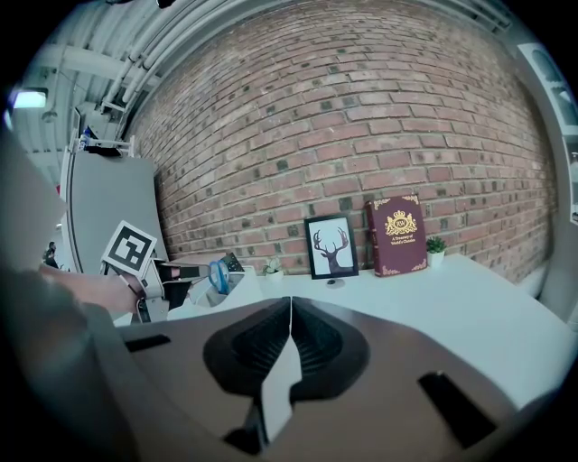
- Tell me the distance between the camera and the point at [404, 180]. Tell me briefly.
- Estimated at 35.2 centimeters.
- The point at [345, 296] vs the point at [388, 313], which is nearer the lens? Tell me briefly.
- The point at [388, 313].
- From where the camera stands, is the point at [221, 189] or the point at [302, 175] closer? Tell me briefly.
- The point at [302, 175] is nearer the lens.
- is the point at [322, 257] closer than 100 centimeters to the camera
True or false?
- True
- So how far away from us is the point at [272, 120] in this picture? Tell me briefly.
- The point at [272, 120] sits about 43.0 centimeters away.
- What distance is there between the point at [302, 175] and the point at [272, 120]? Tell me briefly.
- About 25.4 centimeters, straight-line.
